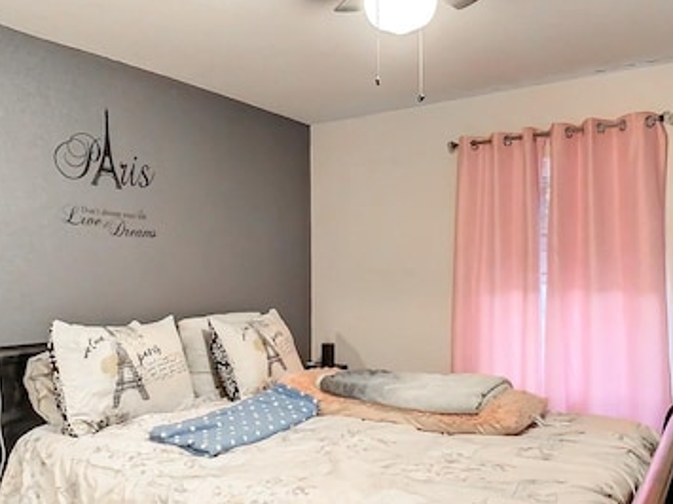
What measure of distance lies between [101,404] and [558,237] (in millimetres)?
2390

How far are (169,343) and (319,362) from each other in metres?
1.58

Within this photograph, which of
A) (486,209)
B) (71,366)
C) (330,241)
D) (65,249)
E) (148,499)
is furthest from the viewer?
(330,241)

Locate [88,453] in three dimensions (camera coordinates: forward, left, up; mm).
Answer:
(2195, 854, -697)

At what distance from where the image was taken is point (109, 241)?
3129mm

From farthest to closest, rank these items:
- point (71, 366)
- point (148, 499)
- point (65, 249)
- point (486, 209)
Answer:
point (486, 209)
point (65, 249)
point (71, 366)
point (148, 499)

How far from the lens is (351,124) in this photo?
14.2 feet

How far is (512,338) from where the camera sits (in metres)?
3.55

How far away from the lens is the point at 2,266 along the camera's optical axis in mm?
2696

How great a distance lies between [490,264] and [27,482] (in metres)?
2.51

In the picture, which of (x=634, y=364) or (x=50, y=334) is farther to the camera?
(x=634, y=364)

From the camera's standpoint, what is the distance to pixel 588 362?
332 centimetres

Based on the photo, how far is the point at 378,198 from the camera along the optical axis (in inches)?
165

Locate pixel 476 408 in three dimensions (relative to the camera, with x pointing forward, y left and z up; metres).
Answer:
(2.55, -0.56, -0.63)

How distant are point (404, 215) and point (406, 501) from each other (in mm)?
2585

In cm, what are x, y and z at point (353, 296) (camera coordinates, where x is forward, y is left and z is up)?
(426, -11, -30)

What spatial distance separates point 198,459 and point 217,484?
10.6 inches

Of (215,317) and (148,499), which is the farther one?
(215,317)

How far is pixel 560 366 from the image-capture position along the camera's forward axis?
3.40 metres

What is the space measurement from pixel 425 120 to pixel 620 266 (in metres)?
1.45

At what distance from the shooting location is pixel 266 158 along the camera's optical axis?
4106 mm

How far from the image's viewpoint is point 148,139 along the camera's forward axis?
334 cm

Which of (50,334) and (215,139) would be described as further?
(215,139)
